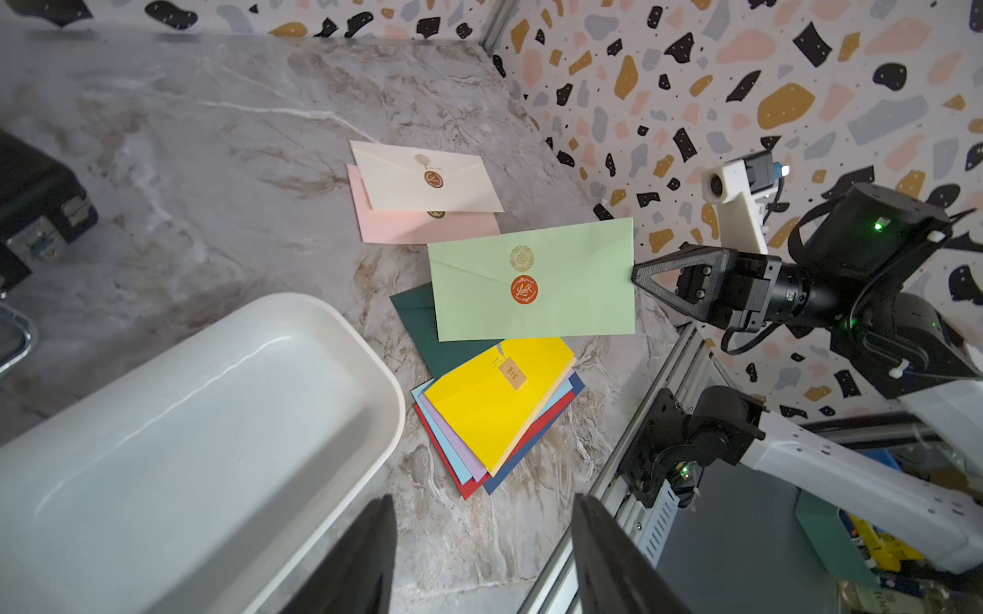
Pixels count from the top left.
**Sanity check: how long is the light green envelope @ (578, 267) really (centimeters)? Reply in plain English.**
Estimated 19.1 cm.

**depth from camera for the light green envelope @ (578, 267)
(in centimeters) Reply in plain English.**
I'd say 33.0 cm.

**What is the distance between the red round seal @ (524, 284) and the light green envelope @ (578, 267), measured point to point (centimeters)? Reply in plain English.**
Just about 5.4 cm.

